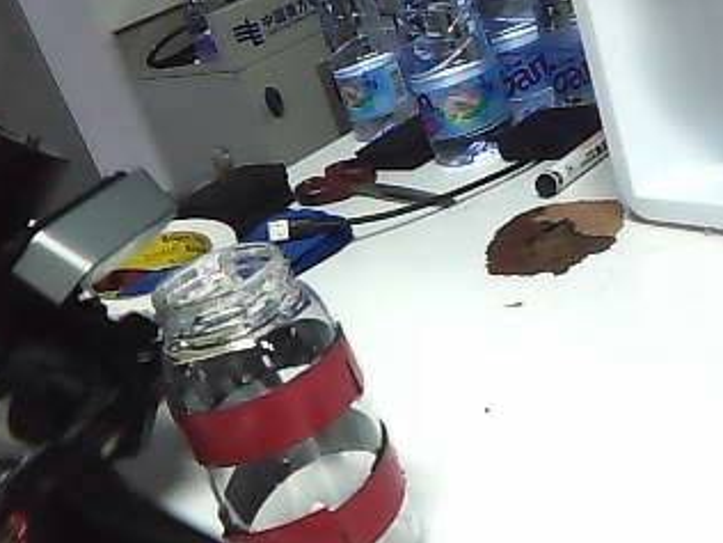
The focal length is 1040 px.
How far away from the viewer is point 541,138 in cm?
72.3

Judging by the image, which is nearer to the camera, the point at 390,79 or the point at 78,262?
the point at 78,262

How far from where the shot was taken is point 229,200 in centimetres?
73.5

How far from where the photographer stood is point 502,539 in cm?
36.8

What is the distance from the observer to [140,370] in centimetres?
42.9

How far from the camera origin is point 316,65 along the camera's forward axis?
6.681 feet

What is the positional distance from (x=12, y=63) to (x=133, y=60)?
7.068ft

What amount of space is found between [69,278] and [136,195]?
1.86 inches

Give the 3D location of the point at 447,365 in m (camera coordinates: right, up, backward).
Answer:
(0.041, -0.045, -0.499)

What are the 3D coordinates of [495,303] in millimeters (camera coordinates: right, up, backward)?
(70, -17, -544)

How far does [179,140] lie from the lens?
7.322 feet

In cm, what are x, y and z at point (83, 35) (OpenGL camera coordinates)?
(-59.6, 50.4, -228.6)

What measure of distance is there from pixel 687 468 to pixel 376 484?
0.383ft

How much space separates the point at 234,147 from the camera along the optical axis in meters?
2.087

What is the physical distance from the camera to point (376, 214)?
699mm

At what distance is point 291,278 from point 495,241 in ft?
1.018

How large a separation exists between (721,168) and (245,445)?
13.47 inches

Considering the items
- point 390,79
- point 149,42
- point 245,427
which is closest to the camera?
point 245,427

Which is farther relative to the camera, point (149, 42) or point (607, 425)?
point (149, 42)

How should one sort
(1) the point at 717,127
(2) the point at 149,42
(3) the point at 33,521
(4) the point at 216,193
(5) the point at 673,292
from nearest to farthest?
1. (3) the point at 33,521
2. (5) the point at 673,292
3. (1) the point at 717,127
4. (4) the point at 216,193
5. (2) the point at 149,42

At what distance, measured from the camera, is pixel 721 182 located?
1.751 feet

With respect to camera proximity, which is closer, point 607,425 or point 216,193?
point 607,425

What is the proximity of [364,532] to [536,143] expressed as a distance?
1.444ft
